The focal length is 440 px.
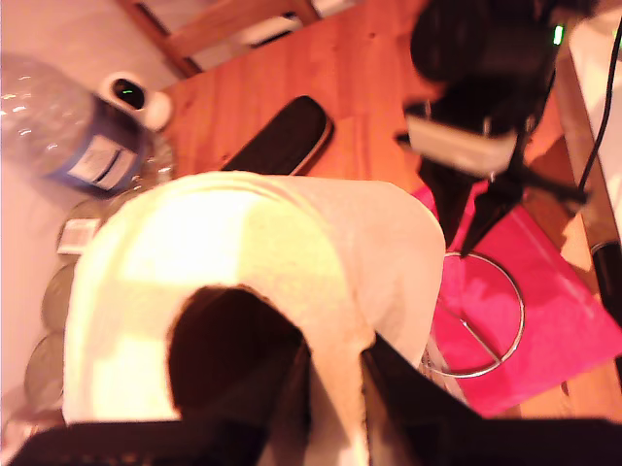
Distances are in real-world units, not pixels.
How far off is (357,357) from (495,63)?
0.247 m

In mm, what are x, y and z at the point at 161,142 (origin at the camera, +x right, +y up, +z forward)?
(-277, 170, 782)

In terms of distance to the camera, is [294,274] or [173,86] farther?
[173,86]

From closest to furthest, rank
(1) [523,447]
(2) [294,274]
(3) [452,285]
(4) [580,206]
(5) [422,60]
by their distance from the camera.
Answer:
(1) [523,447]
(2) [294,274]
(5) [422,60]
(4) [580,206]
(3) [452,285]

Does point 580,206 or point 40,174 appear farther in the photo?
point 40,174

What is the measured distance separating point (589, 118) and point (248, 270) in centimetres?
50.8

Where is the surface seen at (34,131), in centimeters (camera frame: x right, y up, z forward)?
(-39.2, 14.8, 61.1)

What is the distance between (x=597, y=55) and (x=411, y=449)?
0.564 metres

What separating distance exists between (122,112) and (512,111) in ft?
2.035

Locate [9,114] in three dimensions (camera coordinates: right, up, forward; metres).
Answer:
(-0.412, 0.166, 0.587)

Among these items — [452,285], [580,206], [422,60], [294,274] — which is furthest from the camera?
[452,285]

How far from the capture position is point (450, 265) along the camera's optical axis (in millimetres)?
503

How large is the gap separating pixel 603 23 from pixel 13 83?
73.2cm

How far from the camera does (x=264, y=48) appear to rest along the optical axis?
771mm

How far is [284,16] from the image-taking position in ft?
2.769

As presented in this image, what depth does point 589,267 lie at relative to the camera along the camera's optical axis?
0.436 meters

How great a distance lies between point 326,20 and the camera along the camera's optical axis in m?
0.717

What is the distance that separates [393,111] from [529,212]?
0.229 m

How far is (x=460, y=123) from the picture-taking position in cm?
28.8

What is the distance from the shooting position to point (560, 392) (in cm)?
41.8

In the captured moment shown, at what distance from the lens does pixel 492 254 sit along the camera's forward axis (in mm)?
484

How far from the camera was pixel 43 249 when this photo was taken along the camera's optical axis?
70.1 cm
